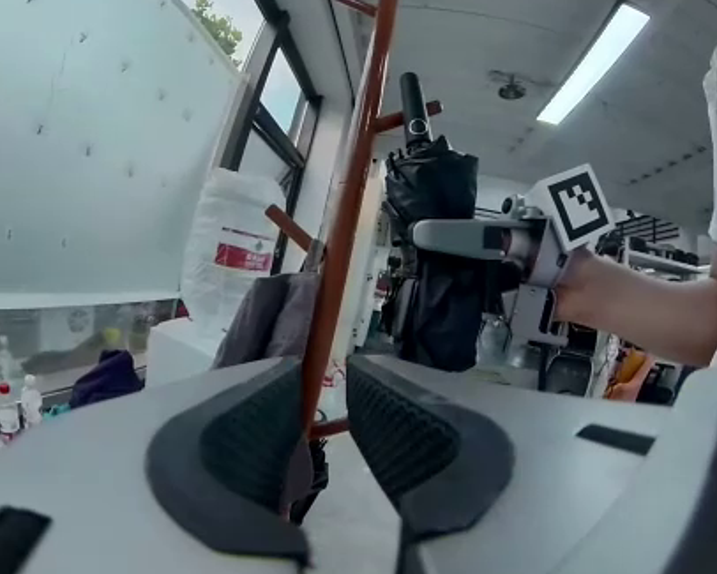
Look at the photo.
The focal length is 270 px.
Check: the spot at pixel (290, 158) nearer than 100 cm to camera?
No.

So how far is the spot at pixel (170, 246) from the spot at pixel (276, 151) (centimeters)? Just the number.
108.3

Tell me if the spot at pixel (170, 246) is beyond 200 cm from the camera.
No.

What's the depth of the spot at pixel (521, 288) in this frame (centimeters)? Just the number.
22.9

